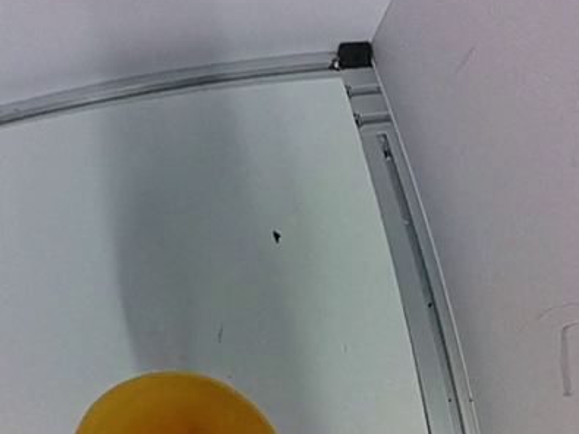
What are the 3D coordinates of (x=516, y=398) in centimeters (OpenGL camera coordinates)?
(15.8, -12.1, -30.8)

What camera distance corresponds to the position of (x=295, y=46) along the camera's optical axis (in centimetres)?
43.1

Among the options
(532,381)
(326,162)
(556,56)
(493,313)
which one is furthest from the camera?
(326,162)

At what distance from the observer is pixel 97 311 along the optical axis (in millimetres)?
334

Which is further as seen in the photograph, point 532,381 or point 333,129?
point 333,129

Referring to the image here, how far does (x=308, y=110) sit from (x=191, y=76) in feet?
0.34

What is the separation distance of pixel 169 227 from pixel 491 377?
262mm

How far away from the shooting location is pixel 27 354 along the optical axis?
0.32m

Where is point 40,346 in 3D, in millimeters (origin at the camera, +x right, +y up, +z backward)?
(-177, -90, -319)

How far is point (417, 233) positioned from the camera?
40.1 centimetres

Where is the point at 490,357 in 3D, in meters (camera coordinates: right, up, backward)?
(0.146, -0.099, -0.335)

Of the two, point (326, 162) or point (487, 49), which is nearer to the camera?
point (487, 49)

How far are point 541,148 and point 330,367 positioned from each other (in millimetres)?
204

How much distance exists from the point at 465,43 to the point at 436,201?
128 millimetres

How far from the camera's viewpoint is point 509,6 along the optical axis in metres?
0.26

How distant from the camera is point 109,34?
0.35 metres

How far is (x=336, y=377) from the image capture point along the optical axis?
34.5 cm

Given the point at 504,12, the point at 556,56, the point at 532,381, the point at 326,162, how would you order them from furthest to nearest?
1. the point at 326,162
2. the point at 532,381
3. the point at 504,12
4. the point at 556,56

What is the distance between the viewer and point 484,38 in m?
0.29

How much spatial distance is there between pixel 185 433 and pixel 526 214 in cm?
23.0

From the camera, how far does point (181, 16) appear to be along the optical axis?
1.178ft

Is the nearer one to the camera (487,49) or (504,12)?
(504,12)

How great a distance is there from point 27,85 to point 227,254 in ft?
0.73
